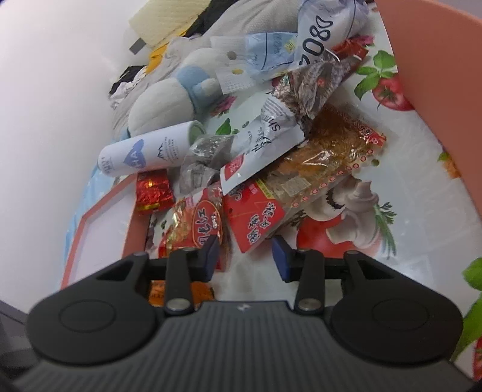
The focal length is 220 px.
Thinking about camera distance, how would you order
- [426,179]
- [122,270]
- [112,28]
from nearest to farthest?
[122,270]
[426,179]
[112,28]

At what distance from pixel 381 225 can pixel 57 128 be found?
67.06 inches

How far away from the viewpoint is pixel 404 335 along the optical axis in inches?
1.39

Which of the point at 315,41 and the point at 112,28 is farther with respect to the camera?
the point at 112,28

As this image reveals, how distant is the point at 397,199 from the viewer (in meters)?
0.14

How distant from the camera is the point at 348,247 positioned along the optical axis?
14.1cm

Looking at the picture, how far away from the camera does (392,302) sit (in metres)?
0.05

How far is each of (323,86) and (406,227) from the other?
0.13m

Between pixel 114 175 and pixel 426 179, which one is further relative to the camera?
pixel 114 175

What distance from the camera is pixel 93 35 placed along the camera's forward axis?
1.34 meters

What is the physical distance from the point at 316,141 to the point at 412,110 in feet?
0.35

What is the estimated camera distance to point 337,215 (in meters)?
0.16

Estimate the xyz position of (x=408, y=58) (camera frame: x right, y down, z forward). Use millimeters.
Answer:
(137, -107, 125)

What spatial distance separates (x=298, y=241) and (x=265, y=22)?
1.402 feet

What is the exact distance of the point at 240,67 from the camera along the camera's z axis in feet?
1.12

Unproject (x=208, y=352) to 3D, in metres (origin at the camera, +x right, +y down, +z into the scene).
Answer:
(-0.008, 0.036, 0.038)

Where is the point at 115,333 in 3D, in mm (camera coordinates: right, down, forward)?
(-32, 36, 39)

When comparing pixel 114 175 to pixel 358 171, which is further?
pixel 114 175

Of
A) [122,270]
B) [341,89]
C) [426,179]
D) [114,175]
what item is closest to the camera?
[122,270]

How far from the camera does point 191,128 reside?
0.28m

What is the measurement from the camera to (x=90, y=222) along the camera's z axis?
1.553ft

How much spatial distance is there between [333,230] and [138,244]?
248 millimetres

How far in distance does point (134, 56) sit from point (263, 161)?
2.11 meters
